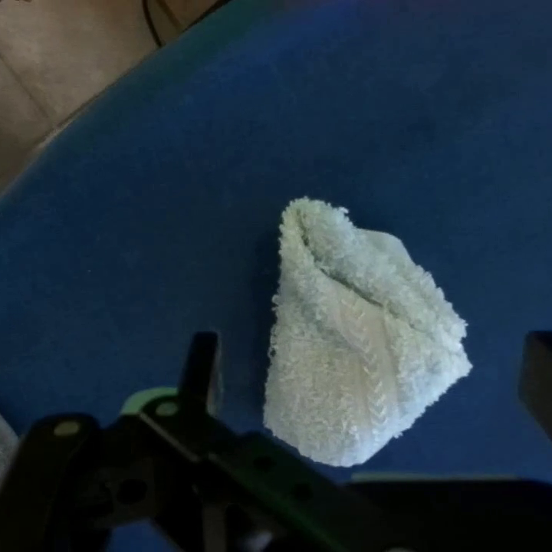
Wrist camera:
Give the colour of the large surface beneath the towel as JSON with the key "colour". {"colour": "blue"}
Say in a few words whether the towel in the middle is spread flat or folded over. Folded over
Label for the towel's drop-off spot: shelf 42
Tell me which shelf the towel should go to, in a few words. Shelf 42
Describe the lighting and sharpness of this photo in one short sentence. The photo is dimly lit and slightly soft.
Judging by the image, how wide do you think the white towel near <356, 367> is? Roughly 7.7cm.
